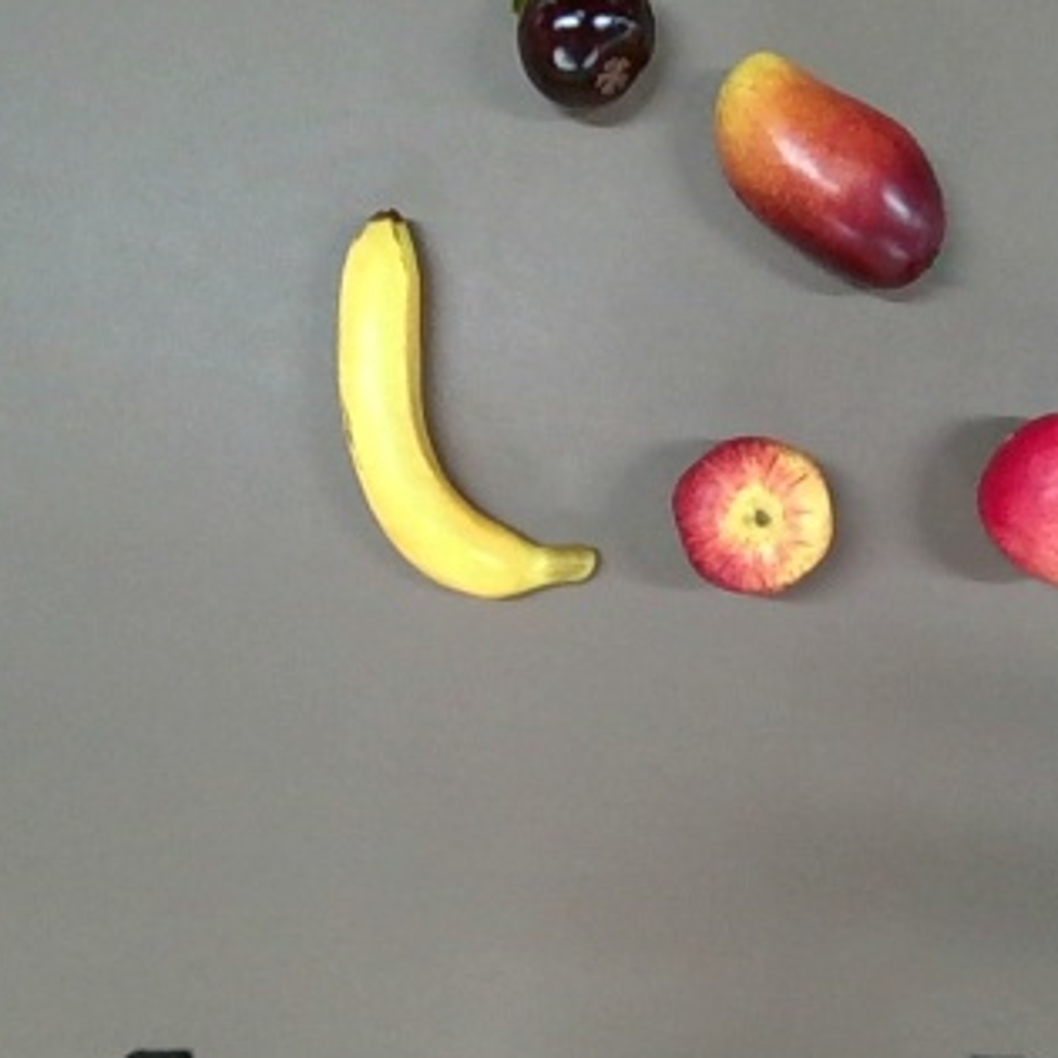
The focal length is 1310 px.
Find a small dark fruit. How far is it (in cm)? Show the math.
Location: (589, 35)
Edge pixels: (517, 40), (658, 29)
Size in the image = √((658 − 517)² + (40 − 29)²) = 141 px
Real size ≈ 6.2 cm
Depth = focal length × real size ÷ size in the image = 1310 × 6.2 ÷ 141 = 57.6 cm
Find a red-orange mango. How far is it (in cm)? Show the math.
Location: (827, 169)
Edge pixels: (715, 97), (941, 248)
Size in the image = √((941 − 715)² + (248 − 97)²) = 272 px
Real size ≈ 12.0 cm
Depth = focal length × real size ÷ size in the image = 1310 × 12.0 ÷ 272 = 57.8 cm
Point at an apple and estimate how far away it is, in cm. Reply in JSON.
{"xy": [754, 518], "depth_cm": 56.9}
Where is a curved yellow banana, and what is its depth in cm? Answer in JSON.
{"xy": [421, 438], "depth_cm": 60.5}
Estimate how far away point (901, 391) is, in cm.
62.1
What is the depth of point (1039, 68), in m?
0.597
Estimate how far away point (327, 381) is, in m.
0.630
